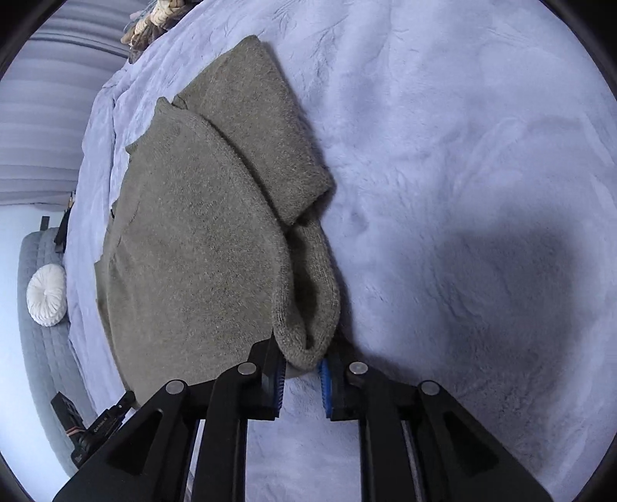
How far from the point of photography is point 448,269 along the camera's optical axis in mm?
79

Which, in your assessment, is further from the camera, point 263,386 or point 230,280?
point 230,280

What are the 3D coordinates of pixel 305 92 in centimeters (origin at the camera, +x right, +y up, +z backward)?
(0.1, 9.5, -10.7)

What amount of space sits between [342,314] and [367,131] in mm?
83

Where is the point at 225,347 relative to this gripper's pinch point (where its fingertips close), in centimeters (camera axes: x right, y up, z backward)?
(-4.8, -1.3, -0.4)

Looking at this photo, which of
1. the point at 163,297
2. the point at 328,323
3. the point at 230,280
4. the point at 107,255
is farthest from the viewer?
the point at 107,255

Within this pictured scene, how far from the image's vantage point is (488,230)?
0.226ft

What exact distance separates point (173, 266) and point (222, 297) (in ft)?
0.189

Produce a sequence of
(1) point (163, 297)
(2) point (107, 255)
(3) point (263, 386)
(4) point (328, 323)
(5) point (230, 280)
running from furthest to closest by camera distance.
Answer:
1. (2) point (107, 255)
2. (1) point (163, 297)
3. (5) point (230, 280)
4. (4) point (328, 323)
5. (3) point (263, 386)

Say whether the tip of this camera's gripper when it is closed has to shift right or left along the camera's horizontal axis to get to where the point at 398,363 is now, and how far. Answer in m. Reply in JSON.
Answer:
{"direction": "right", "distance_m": 0.039}

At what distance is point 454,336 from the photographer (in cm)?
7.6

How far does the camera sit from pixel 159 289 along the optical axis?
0.170 m

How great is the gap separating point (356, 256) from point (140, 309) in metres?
0.216

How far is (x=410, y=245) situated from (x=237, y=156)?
102mm

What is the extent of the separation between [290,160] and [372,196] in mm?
42

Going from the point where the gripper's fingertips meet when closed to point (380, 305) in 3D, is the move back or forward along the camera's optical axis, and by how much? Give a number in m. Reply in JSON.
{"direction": "back", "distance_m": 0.038}

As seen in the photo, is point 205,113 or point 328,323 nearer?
point 328,323

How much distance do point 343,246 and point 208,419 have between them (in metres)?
0.083

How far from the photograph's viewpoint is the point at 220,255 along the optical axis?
130 millimetres

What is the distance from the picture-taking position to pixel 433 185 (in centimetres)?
8.0

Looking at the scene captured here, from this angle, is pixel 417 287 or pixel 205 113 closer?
pixel 417 287

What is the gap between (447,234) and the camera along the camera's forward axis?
0.079 m

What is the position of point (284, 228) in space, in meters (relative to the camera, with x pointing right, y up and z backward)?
(-0.008, 0.017, -0.109)

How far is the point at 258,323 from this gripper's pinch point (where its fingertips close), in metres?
0.027

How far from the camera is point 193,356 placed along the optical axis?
152 mm

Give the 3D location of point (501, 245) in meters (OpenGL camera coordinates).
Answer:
(0.074, 0.007, -0.066)

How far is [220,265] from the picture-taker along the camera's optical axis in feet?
0.429
